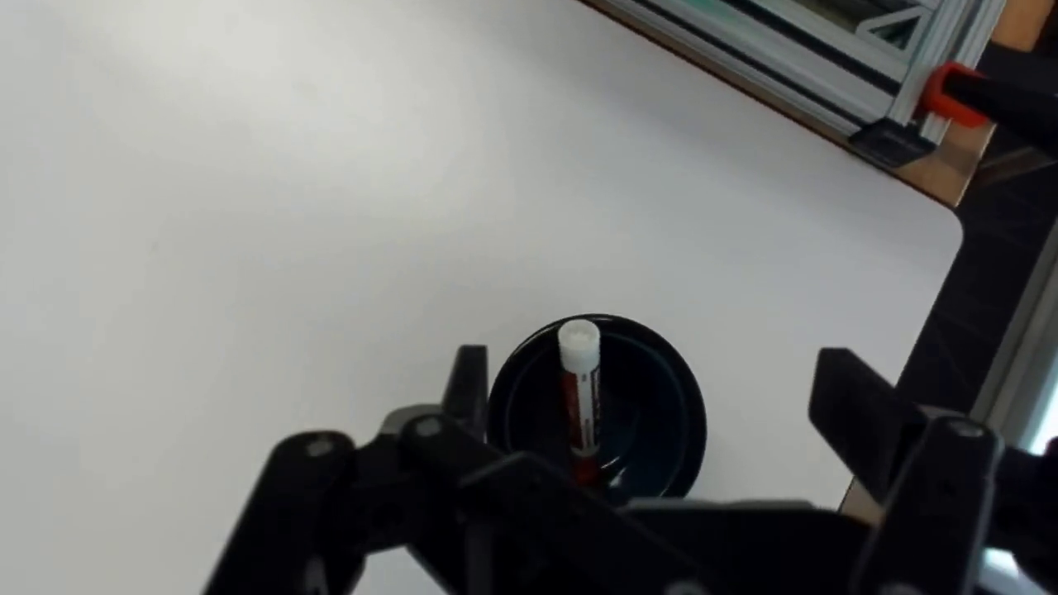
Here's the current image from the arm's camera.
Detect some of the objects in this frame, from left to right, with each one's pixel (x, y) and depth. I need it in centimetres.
1. red and white tube: [579, 340]; 26.6 cm
2. black bowl: [653, 437]; 32.2 cm
3. aluminum profile frame: [846, 81]; 36.4 cm
4. orange and black clamp: [958, 92]; 35.0 cm

